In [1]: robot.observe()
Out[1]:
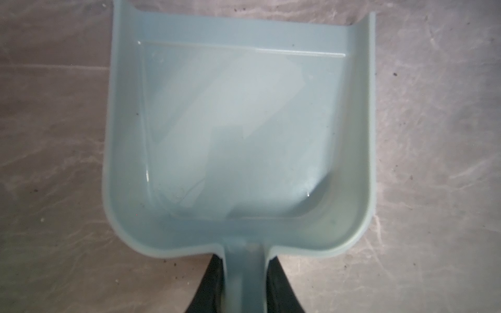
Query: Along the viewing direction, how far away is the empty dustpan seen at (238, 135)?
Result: 9.7 centimeters.
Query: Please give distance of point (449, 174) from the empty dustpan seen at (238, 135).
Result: 13.4 centimeters.
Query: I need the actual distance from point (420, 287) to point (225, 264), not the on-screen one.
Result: 13.3 centimeters.
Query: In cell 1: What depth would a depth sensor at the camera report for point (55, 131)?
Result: 9.6 centimeters.
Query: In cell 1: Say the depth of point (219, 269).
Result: 8.0 centimeters.
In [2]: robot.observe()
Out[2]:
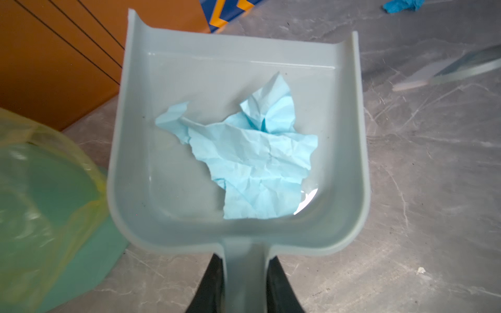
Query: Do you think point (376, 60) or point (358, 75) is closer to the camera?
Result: Point (358, 75).
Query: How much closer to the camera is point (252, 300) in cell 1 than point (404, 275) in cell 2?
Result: 17.9 centimeters.
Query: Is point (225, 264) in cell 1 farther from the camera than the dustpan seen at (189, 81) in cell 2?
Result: No.
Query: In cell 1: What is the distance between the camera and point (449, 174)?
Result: 10.9 centimeters.
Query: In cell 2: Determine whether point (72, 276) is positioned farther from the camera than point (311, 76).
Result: Yes.
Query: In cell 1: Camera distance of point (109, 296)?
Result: 10.3 centimeters.
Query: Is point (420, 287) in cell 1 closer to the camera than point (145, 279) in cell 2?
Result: Yes.
